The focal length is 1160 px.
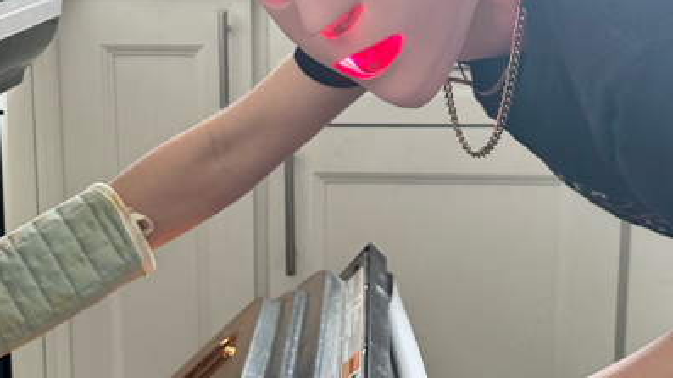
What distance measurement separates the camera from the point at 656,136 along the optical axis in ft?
2.00

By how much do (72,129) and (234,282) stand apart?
0.94 feet

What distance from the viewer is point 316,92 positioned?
0.87 m

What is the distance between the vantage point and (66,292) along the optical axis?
70cm

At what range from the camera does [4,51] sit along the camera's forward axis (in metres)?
0.95

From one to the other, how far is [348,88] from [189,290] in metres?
0.69

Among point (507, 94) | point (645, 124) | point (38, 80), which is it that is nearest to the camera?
point (645, 124)

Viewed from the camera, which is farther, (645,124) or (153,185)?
(153,185)

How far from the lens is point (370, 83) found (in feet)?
2.25

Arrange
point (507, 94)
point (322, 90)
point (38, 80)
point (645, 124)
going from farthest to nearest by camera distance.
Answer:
point (38, 80)
point (322, 90)
point (507, 94)
point (645, 124)

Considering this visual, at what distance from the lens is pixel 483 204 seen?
1.46 metres

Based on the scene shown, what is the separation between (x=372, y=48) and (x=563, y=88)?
0.43 feet

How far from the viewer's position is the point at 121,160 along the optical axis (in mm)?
1449

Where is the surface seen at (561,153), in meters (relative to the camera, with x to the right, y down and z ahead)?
(0.14, -0.02, 0.76)

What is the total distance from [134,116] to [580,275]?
0.59 meters

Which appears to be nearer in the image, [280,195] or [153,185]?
[153,185]

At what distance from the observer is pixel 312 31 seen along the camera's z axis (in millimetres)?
647

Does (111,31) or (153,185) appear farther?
(111,31)

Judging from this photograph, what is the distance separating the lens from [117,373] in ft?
5.00

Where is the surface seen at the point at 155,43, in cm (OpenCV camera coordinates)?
(-22, -18, 140)

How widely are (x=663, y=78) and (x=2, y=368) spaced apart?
0.73 metres

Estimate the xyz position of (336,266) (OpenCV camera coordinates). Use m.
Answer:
(0.00, 0.10, 1.50)

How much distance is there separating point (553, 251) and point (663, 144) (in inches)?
34.6
